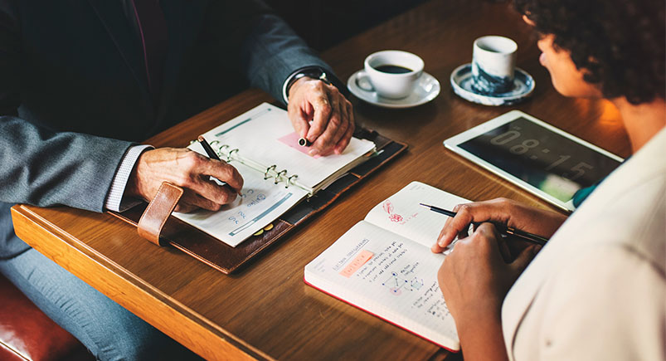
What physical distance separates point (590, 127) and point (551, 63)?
63 cm

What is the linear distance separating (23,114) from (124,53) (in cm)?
30

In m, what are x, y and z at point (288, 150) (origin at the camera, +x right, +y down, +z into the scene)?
(-0.10, -0.07, 1.16)

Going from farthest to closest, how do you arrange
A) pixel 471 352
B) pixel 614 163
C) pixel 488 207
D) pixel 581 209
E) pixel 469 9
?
pixel 469 9 → pixel 614 163 → pixel 488 207 → pixel 471 352 → pixel 581 209

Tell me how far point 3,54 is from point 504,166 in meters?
1.12

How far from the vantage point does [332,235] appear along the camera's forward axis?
97 centimetres

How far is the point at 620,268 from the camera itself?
1.74ft

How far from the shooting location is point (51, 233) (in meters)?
0.98

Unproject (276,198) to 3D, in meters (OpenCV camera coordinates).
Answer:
(-0.11, 0.04, 1.02)

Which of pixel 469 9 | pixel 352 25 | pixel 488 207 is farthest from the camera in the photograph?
pixel 352 25

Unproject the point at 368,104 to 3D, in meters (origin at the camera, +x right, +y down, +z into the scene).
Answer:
(0.10, -0.21, 1.40)

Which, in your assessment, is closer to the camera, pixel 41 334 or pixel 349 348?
pixel 349 348

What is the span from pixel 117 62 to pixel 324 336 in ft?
3.01

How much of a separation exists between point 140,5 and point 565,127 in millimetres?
1128

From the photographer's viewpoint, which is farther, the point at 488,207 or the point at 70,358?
the point at 70,358

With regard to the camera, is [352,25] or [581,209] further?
[352,25]

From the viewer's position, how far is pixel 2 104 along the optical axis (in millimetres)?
1113

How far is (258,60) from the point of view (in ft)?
4.97

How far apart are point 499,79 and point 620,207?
92 cm

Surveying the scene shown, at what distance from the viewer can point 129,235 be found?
0.97 meters

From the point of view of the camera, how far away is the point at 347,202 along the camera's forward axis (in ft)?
3.46

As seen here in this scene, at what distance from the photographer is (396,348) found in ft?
2.47

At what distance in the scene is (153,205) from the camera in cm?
94
